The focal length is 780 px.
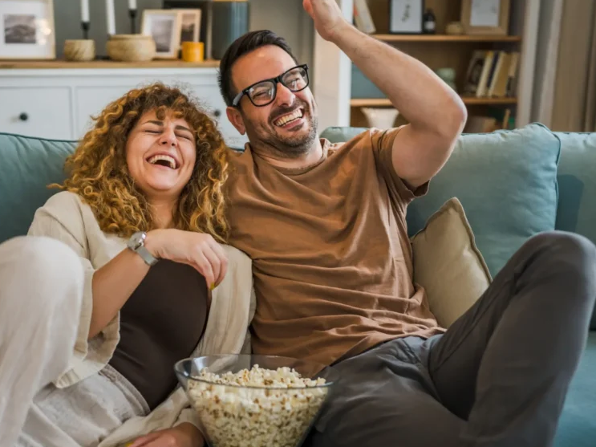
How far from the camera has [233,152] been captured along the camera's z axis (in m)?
1.80

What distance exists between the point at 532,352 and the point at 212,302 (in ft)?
2.14

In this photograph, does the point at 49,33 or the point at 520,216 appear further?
the point at 49,33

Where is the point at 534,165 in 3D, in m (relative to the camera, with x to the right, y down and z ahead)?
(0.58, -0.14, 1.92)

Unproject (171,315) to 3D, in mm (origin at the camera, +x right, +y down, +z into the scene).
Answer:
(-242, 176, 1470)

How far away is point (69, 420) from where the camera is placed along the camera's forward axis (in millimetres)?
1296

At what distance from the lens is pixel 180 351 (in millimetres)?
1495

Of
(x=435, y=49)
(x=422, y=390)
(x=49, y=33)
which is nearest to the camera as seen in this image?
(x=422, y=390)

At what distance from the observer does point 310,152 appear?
175 cm

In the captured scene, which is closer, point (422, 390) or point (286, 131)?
point (422, 390)

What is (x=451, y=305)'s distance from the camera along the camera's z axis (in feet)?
5.50

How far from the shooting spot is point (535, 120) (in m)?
4.13

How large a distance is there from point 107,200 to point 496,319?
0.76 meters

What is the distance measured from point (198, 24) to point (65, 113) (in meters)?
0.89

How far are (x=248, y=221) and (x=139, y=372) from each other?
0.41 metres

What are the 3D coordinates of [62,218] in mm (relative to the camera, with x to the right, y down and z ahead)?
(-443, -9, 1438)

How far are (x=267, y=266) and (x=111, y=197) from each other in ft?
1.14

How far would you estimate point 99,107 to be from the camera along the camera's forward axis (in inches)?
146

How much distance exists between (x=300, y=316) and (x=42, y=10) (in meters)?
2.89

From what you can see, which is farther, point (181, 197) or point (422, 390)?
point (181, 197)

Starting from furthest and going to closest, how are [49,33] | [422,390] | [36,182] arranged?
[49,33], [36,182], [422,390]

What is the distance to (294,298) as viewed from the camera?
61.3 inches

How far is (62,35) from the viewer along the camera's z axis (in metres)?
4.16
